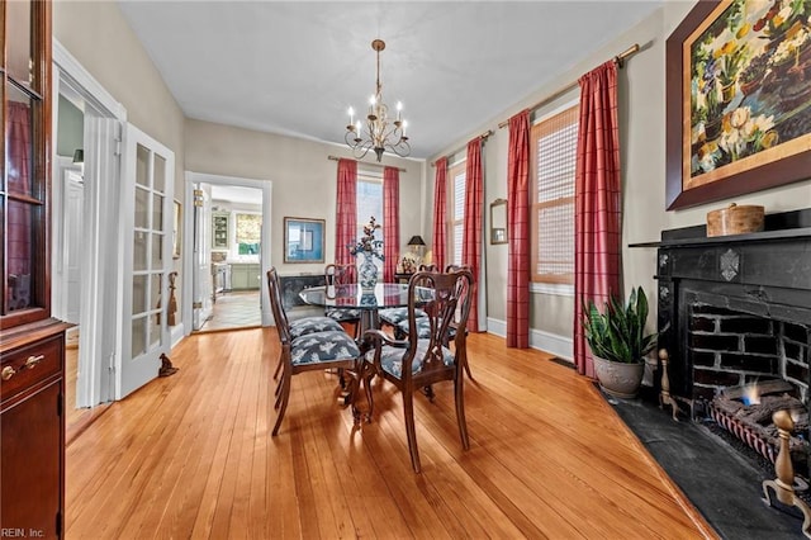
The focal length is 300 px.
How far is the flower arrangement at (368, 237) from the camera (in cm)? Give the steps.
Edges: (370, 217), (369, 260)
Real span: about 36.3 cm
Span in the image = sqrt((370 - 369)^2 + (260 - 217)^2) = 43 px
Distance from the camera = focal length * real span / span in the image = 300 * 36.3 / 43 = 253.3 cm
